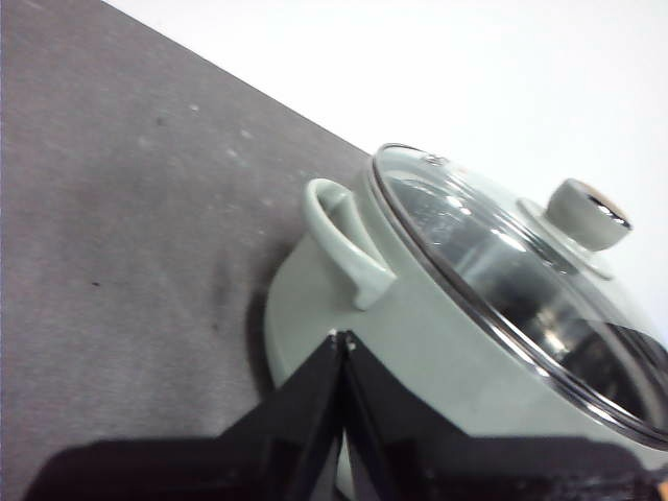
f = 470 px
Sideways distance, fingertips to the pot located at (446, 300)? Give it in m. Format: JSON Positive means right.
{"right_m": 0.045}

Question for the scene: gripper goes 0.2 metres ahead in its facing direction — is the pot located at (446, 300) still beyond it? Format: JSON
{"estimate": false}

